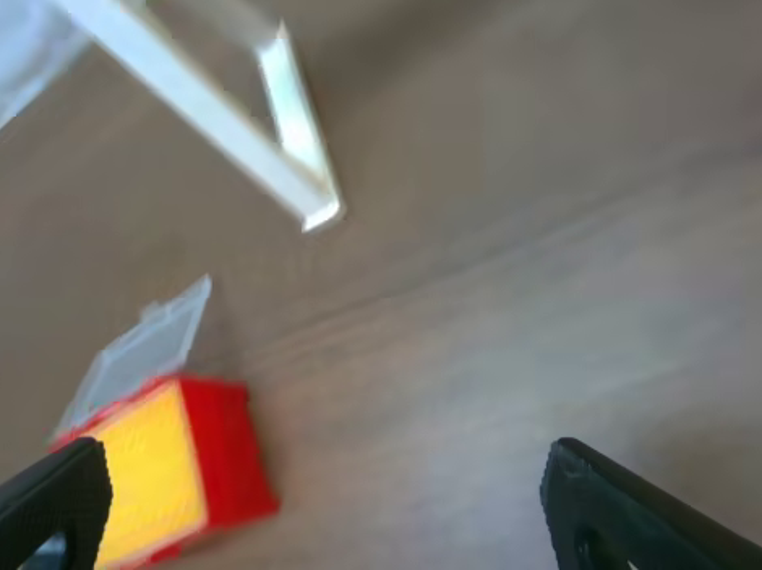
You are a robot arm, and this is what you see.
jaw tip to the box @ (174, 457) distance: 214 millimetres
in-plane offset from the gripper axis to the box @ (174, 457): left: 84 millimetres, down: 145 millimetres
